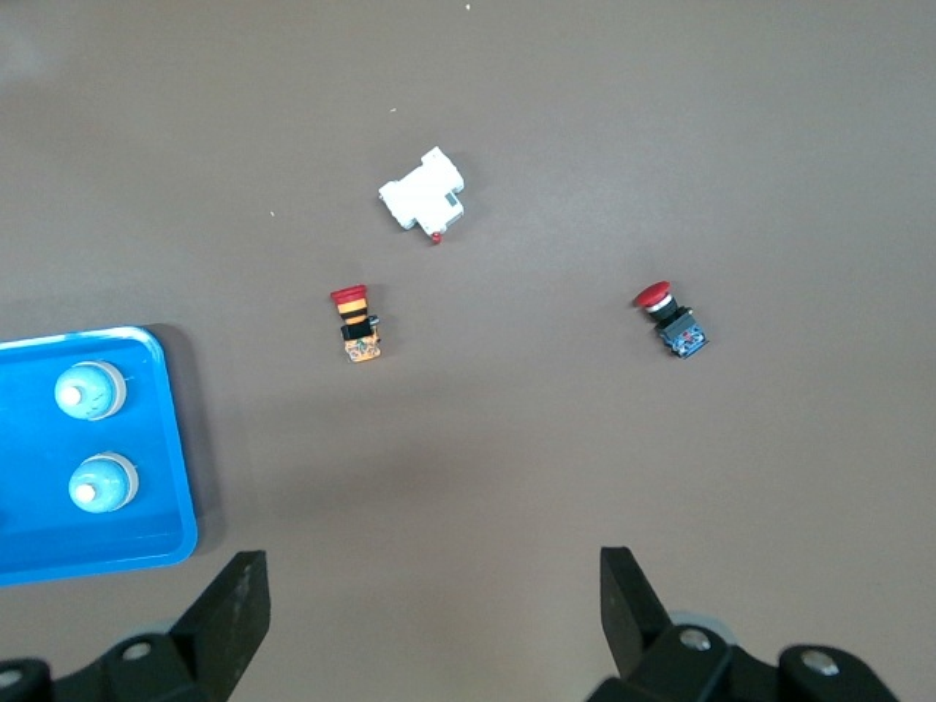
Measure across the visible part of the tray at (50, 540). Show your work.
Real span ≈ 26.2 cm
Opposite edges: (72, 334), (100, 572)
Span in pixels = √((100 − 72)² + (572 − 334)²) = 240 px
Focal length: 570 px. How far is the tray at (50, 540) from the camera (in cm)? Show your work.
Distance = focal length × real span / span in pixels = 570 × 26.2 / 240 = 62.2 cm
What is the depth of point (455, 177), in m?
0.56
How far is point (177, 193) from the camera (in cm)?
59.7
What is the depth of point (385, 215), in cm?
59.7
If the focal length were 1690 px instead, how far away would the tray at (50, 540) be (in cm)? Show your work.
Distance = focal length × real span / span in pixels = 1690 × 26.2 / 240 = 184.5 cm
